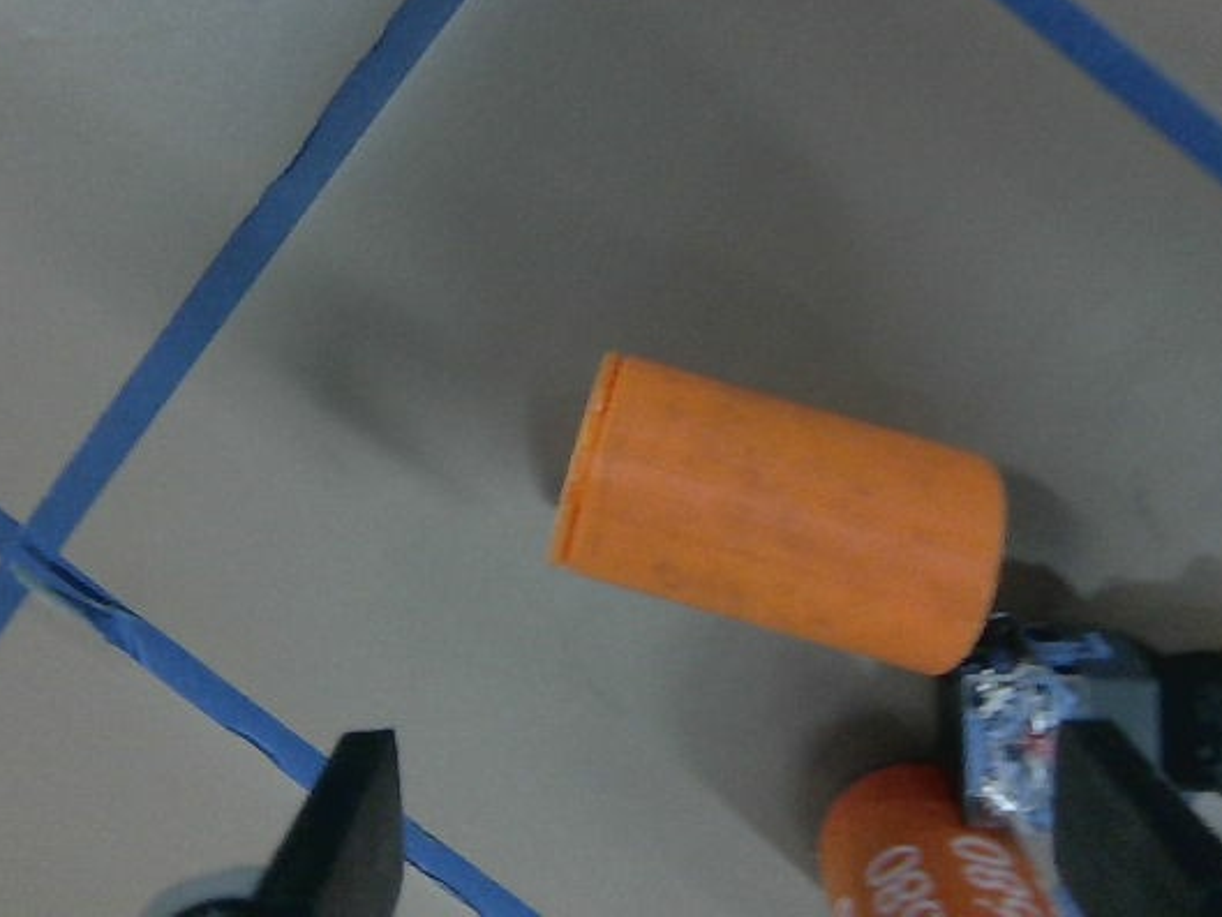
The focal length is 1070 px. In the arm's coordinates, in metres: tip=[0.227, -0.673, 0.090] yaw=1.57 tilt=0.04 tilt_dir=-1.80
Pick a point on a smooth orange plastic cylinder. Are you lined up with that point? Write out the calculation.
Smooth orange plastic cylinder: at (830, 530)
Going straight down, the gripper lands at: (707, 581)
Gap right in the image ≈ 0.022 m
Gap up in the image ≈ 0.023 m
Image right, in the arm's axes = (cos(yaw), sin(yaw)) = (cos(1.57), sin(1.57)) = (0.001, 1.000)
Image up, in the arm's axes = (-sin(yaw), cos(yaw)) = (-1.000, 0.001)
Move = gap right * image right + gap up * image up = 0.022 * (0.001, 1.000) + 0.023 * (-1.000, 0.001) = (-0.023, 0.022) m
Target = tip + move = (0.227, -0.673) + (-0.023, 0.022) = (0.204, -0.651) m
Length of the move = sqrt((-0.023)^2 + 0.022^2) = 0.032 m
Lined up (within 0.02 m)? 0.032 >= 0.02, so no
